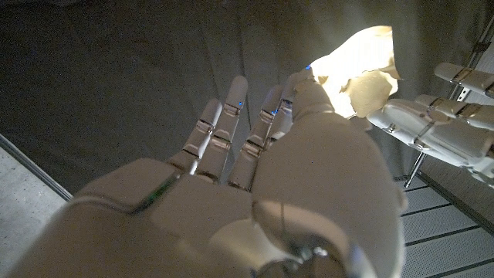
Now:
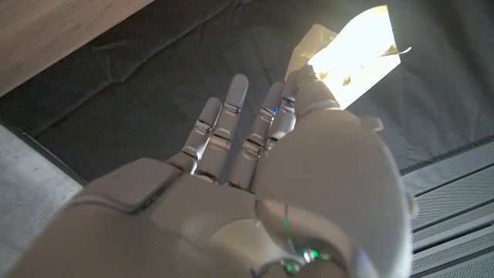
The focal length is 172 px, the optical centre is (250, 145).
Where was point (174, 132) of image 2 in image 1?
[124, 93]
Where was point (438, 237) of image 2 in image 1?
hidden
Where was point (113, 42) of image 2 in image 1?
out of view
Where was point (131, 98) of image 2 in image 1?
[71, 32]
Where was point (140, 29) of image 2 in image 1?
out of view
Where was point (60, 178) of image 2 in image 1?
out of view
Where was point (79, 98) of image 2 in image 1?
out of view
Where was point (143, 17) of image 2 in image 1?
out of view
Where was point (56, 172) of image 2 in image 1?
out of view
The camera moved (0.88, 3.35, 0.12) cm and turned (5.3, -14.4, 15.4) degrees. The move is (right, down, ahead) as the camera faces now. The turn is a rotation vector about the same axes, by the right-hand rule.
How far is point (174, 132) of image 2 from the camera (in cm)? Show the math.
In image 1: (124, 93)
Lens distortion: small
With the camera's turn undone = (124, 93) rotated by (-5.3, 14.4, -15.4) degrees = (176, 140)
Shift in y = 140 − 132 = 8 px, too small to triangulate
Depth ≈ 57.1 cm
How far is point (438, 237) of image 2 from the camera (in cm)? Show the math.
In image 1: hidden, so can't triangulate
Depth ≈ 83.7 cm
